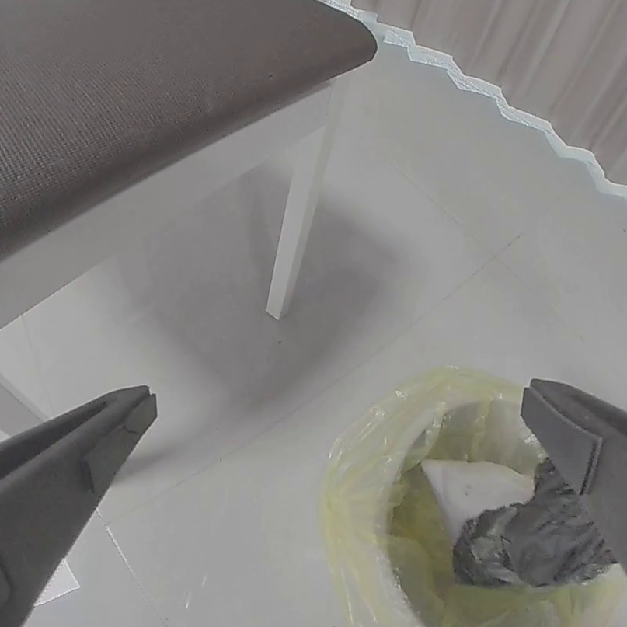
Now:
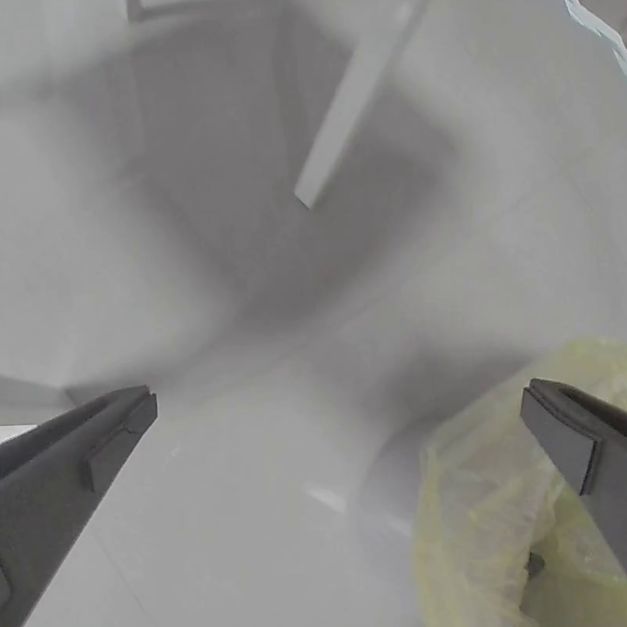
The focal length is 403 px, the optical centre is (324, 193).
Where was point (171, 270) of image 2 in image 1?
[178, 374]
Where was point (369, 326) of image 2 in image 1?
[331, 403]
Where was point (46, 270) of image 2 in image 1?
[86, 379]
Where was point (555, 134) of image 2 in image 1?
[487, 226]
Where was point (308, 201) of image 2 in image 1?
[276, 314]
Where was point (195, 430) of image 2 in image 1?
[203, 488]
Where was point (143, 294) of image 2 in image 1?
[159, 392]
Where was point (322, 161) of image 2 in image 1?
[278, 284]
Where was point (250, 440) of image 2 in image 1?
[245, 493]
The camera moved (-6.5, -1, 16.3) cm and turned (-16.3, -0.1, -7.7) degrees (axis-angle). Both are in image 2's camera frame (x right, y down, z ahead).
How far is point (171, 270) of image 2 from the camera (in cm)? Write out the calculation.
In image 1: (178, 374)
Lens distortion: too large to triangulate
Estimated depth ≈ 38.3 cm
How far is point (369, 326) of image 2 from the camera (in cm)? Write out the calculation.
In image 1: (331, 403)
Lens distortion: too large to triangulate
Estimated depth ≈ 41.5 cm
